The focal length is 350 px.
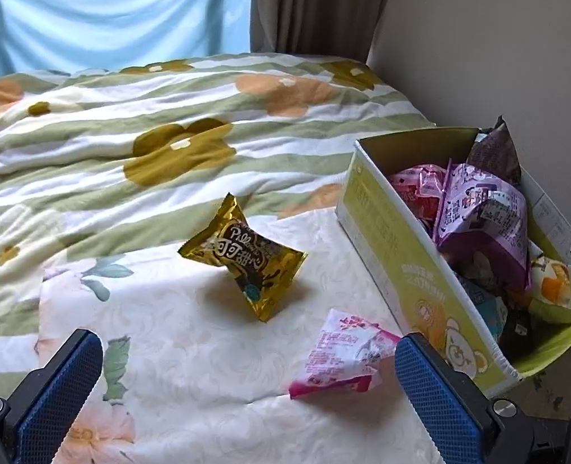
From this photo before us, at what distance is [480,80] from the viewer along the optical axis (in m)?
0.91

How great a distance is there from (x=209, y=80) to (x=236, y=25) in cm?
47.5

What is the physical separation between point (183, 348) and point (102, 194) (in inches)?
19.99

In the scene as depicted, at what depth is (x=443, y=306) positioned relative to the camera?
0.993 feet

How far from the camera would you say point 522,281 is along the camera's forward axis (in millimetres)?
312

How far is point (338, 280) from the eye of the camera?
0.42 meters

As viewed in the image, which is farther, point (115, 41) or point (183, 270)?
point (115, 41)

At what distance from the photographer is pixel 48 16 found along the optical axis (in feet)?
2.94

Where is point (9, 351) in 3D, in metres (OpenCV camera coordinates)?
(-0.489, 0.216, 0.452)

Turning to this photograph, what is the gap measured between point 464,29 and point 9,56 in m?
1.67

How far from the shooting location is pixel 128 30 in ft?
3.59

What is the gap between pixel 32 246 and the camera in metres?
0.58

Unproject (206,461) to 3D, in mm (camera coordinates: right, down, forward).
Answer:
(-67, 211, 264)

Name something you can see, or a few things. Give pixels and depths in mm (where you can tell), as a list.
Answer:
- pink-and-white packet (343, 361): 303 mm
- cream floral cloth (250, 454): 275 mm
- gold snack packet (242, 254): 362 mm
- rumpled green-striped floral quilt (53, 161): 734 mm
- yellow-green cardboard box (413, 257): 335 mm
- wall (532, 4)

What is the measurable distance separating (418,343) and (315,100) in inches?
40.78

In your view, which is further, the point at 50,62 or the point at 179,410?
the point at 50,62

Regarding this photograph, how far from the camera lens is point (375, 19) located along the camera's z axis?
1.32 m

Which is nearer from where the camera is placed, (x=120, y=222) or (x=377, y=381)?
(x=377, y=381)
